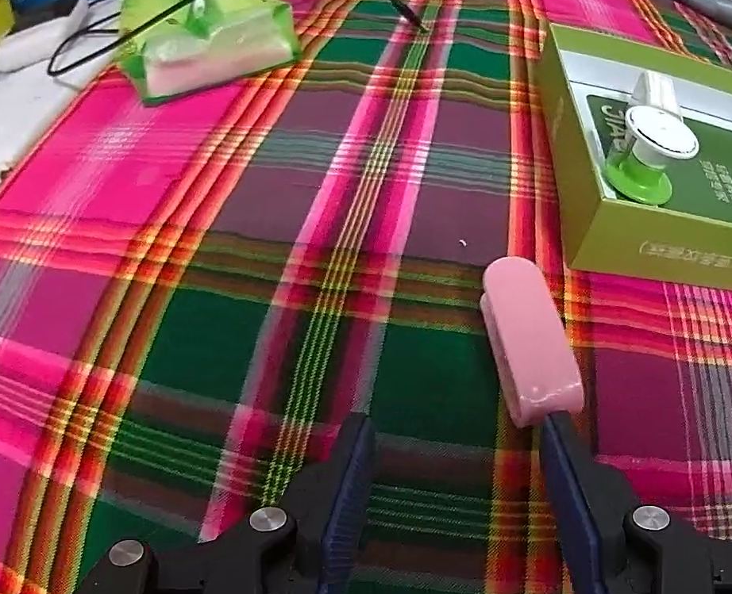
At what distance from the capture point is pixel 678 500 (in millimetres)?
112

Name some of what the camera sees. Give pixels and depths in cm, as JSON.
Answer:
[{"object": "table", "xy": [297, 252], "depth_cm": 17.2}, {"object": "pink clip", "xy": [531, 351], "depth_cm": 12.2}]

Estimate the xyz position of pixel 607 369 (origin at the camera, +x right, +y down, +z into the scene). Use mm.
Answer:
(76, 23, 140)

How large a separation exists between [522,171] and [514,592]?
0.529ft

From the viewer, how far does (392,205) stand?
18.5cm

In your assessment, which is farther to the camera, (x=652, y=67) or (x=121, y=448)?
(x=652, y=67)

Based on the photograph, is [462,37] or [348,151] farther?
[462,37]

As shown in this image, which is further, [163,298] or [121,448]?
[163,298]

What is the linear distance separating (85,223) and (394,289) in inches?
5.46

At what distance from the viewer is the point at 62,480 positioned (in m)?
0.124

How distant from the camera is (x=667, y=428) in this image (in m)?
0.126

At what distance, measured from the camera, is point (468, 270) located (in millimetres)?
165

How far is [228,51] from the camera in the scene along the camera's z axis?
0.737ft

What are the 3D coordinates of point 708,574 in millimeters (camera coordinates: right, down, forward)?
(50, 43, 52)

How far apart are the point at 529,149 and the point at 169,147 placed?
16.9 centimetres

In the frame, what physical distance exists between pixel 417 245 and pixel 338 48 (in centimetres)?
16.3

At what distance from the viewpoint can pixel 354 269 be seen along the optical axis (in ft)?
0.547

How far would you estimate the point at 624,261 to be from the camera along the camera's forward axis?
0.152 metres
